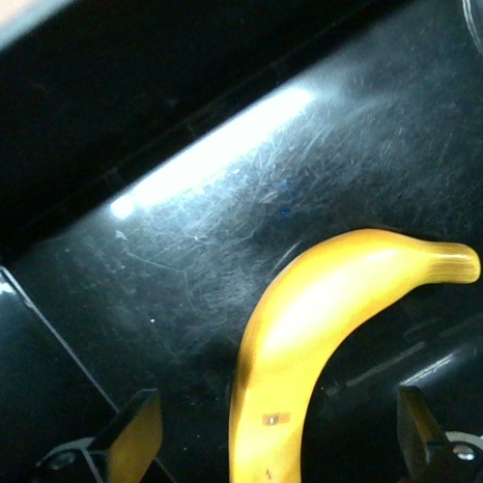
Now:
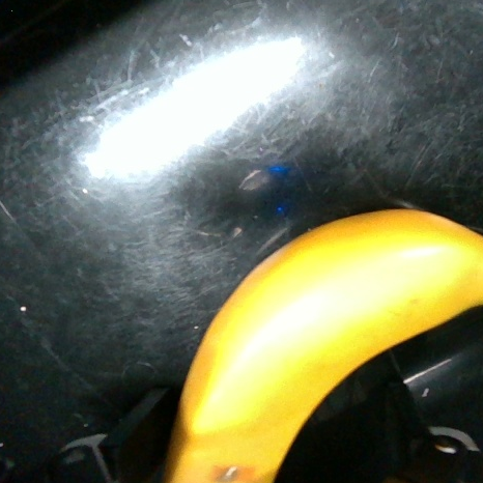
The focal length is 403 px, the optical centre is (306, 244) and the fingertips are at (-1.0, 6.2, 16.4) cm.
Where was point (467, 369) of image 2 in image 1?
[463, 352]
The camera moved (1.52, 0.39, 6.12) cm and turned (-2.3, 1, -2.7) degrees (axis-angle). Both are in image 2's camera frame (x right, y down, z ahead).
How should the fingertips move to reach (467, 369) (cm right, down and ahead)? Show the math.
In image 1: (463, 352)
Lens distortion: small
Without the rotation = (463, 352) rotated by (2.3, -1, 2.7) degrees = (449, 341)
Parallax in y = 341 − 369 = -28 px
Pixels from centre = 341 − 244 = 97 px
Depth = (focal length × move down − pixels from centre × move ahead) / parallax = (403 × 0.39 − 97 × 6.12) / (-28) = (157.17 − 593.64) / (-28) = -436.47 / (-28) = 15.6 cm
Right of the camera = (x − centre x) × depth / focal length = (467 − 306) × 15.6 / 403 = 6.2 cm
Down from the camera = (y − centre y) × depth / focal length = (369 − 244) × 15.6 / 403 = 4.8 cm
Offset = (right, down, depth) − fingertips = (6.2, 4.8, 15.6) − (-1.0, 6.2, 16.4) = (7.2, -1.4, -0.8) cm
Would the fingertips close on that exact spot? no
